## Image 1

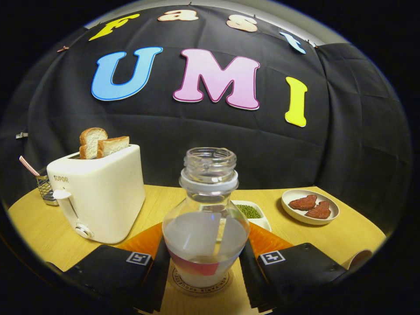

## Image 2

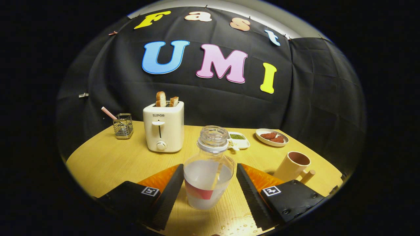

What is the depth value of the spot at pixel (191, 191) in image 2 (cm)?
10.8

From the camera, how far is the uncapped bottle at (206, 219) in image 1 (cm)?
8.3

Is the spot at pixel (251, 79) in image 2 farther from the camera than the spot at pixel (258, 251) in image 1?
yep

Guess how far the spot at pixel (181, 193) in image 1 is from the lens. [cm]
41.3

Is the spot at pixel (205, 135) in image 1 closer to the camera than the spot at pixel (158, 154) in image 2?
nope

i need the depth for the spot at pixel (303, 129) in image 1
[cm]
61.8

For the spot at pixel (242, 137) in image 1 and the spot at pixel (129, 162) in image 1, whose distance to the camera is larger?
spot at pixel (242, 137) in image 1

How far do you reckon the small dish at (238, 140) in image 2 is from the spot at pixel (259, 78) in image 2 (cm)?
60.3

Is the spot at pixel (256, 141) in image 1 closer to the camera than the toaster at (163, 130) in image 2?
nope

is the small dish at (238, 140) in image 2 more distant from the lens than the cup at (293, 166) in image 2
yep

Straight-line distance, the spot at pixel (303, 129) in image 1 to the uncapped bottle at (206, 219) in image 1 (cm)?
75.7

